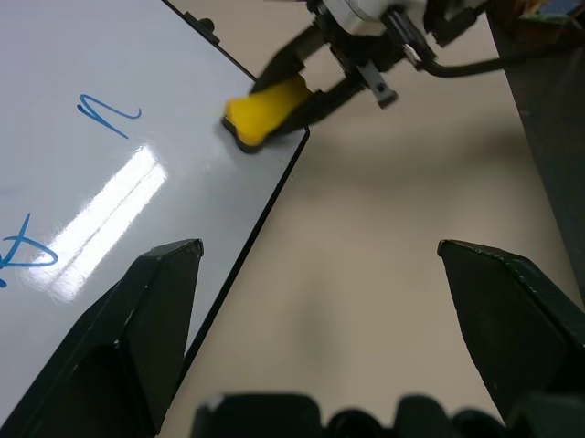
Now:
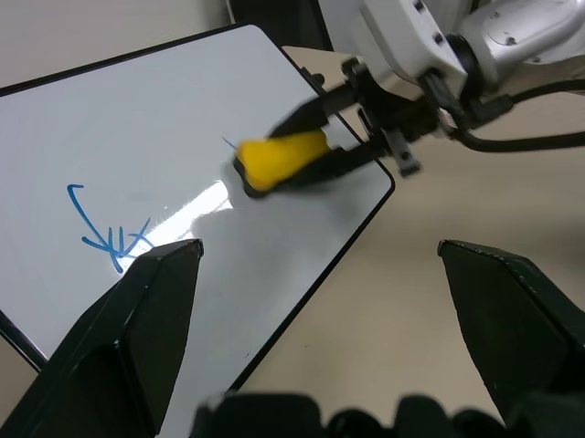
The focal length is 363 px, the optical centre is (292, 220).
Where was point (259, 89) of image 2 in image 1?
[137, 43]
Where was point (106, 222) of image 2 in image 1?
out of view
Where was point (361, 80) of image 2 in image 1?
moved
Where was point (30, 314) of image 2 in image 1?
out of view
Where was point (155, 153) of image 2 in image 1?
[19, 135]
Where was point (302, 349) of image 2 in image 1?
[246, 317]
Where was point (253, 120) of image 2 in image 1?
[138, 80]
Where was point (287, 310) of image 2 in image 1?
[221, 281]
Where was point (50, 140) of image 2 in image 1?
out of view
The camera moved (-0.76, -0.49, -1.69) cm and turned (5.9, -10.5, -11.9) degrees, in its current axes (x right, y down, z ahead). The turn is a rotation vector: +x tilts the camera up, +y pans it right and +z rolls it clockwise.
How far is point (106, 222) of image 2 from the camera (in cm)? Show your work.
In image 1: out of view, so can't triangulate
Estimated depth ≈ 18.0 cm
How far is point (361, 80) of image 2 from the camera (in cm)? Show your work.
In image 1: it moved, so can't triangulate
Estimated depth ≈ 21.1 cm
